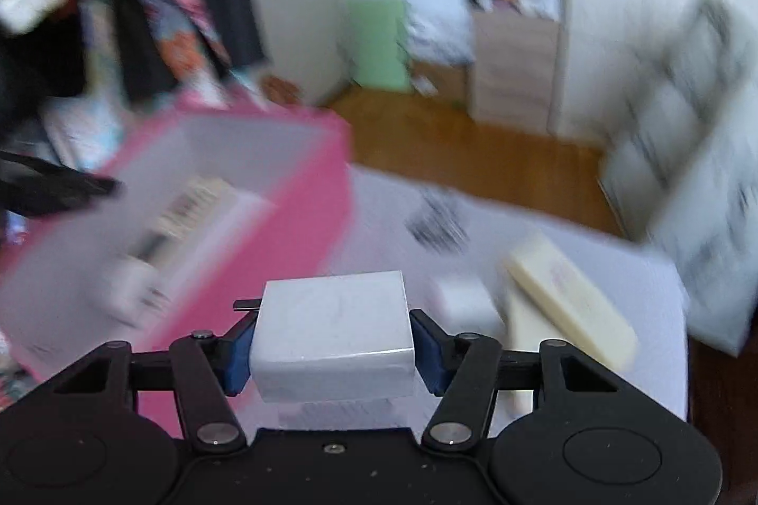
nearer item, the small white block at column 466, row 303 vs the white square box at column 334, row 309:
the white square box
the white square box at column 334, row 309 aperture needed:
46mm
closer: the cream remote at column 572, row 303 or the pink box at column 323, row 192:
the cream remote
